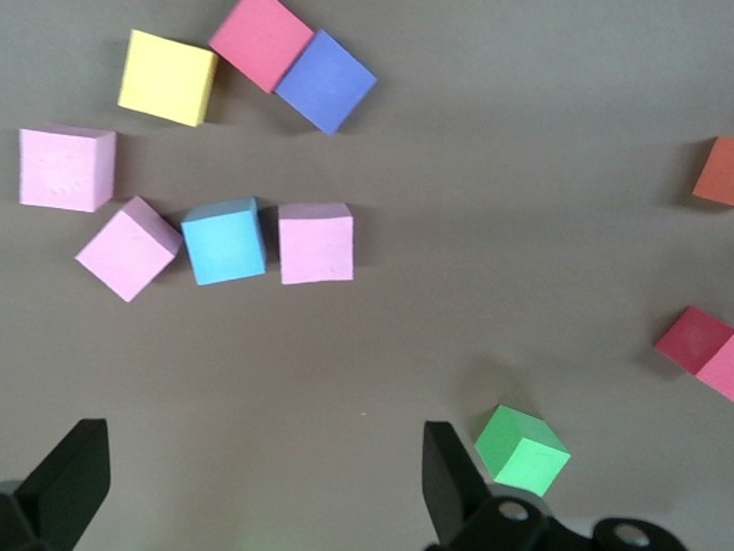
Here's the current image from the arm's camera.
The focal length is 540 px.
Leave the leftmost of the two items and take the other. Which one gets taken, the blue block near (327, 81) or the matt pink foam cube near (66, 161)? the blue block
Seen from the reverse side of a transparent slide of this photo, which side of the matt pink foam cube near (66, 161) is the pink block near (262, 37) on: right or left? left
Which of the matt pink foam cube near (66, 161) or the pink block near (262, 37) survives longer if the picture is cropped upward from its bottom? the pink block
